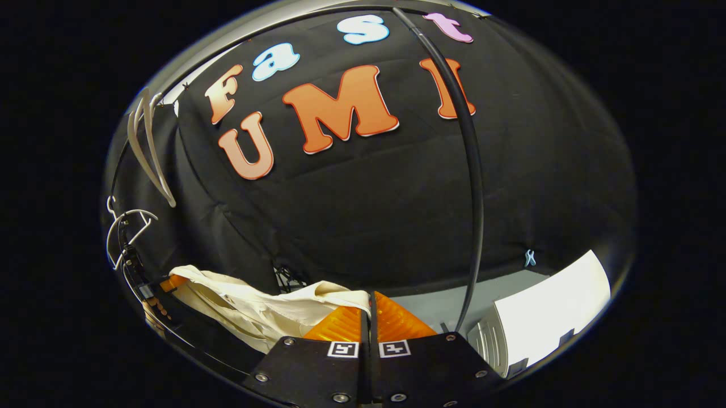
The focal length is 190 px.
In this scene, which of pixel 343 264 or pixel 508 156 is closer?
pixel 508 156

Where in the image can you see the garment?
(255, 309)

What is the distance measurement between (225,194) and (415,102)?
1.08 meters

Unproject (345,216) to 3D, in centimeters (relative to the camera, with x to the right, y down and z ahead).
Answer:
(-8.9, 4.5, 82.7)

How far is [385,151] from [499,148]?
514 mm

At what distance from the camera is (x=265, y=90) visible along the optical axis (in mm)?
517

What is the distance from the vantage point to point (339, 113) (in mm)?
575

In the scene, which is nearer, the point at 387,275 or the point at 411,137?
the point at 411,137

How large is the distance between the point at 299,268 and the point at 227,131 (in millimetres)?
1031

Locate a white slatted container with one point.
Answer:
[539, 318]

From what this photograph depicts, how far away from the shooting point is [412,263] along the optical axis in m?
0.97

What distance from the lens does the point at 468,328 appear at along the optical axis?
735mm

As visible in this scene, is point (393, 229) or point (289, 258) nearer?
point (393, 229)

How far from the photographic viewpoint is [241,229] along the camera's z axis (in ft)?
2.89

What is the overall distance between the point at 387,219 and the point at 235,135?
0.86m

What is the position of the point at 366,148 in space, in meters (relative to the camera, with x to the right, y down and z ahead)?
(0.008, -0.254, 0.649)

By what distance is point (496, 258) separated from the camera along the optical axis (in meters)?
0.93

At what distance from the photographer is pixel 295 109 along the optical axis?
1.864 feet

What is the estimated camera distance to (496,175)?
2.145 ft
